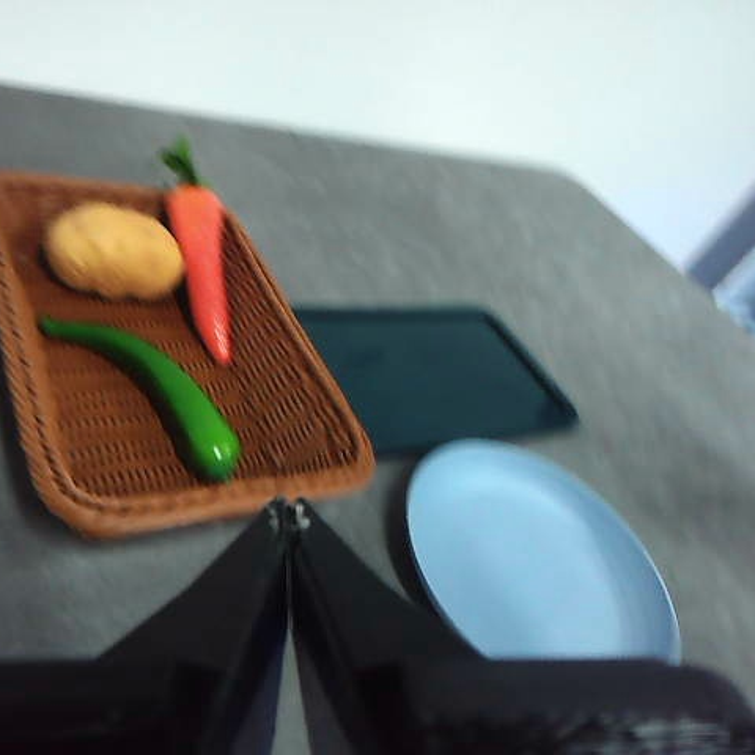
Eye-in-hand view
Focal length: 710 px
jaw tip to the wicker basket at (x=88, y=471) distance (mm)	290
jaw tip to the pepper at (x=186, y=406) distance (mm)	298
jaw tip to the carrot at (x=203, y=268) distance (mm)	399
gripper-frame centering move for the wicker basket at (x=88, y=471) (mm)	left: 112 and down: 117
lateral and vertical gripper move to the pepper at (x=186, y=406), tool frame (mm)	left: 61 and down: 92
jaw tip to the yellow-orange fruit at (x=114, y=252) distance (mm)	376
